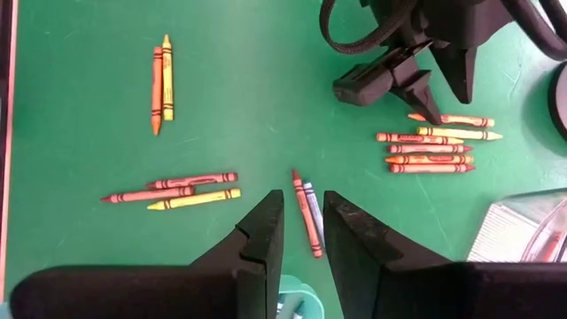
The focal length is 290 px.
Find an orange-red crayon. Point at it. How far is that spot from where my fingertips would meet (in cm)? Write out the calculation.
Where the fingertips would meet: pixel (309, 206), depth ~ 10.9 cm
Orange-red crayon: pixel (298, 185), depth ~ 29.0 cm
Forward = object depth - fingertip depth = 29.0 - 10.9 = 18.1 cm
Right of the fingertips ~ 0.7 cm
Down from the fingertips ~ 1.0 cm
Distance = sqrt(forward**2 + right**2 + down**2) = sqrt(18.1**2 + 0.7**2 + 1.0**2) = 18.1 cm
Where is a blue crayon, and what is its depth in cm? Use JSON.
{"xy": [312, 198], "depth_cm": 28.9}
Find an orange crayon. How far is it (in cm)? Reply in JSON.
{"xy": [158, 79], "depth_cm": 29.9}
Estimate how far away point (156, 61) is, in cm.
30.2
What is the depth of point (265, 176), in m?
0.296
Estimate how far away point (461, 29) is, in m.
0.201
